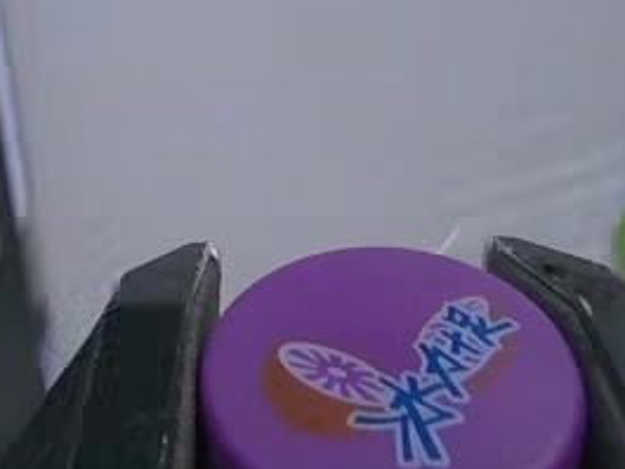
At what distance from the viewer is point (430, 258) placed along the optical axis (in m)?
0.087

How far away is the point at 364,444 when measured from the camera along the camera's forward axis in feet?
0.222

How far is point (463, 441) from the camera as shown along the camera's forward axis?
0.067 metres

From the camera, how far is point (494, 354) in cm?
7.4

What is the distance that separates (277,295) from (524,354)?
22mm

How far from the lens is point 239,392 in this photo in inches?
2.84

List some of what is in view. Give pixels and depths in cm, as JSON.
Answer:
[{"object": "purple cap", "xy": [390, 404], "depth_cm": 7.0}]

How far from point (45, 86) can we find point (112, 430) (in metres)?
0.636

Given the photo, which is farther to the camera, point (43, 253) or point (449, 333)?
point (43, 253)

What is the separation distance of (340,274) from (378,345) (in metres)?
0.011

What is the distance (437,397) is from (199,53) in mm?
681

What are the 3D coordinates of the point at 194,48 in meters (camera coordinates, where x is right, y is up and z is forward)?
(-0.093, 0.147, 0.722)

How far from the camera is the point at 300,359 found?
7.5 centimetres

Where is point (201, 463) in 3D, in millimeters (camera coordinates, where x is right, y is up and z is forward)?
(-9, -18, 73)

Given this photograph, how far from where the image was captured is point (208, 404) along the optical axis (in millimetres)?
72

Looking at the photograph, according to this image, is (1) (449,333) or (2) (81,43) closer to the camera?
(1) (449,333)

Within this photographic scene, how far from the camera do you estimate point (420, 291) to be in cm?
8.2
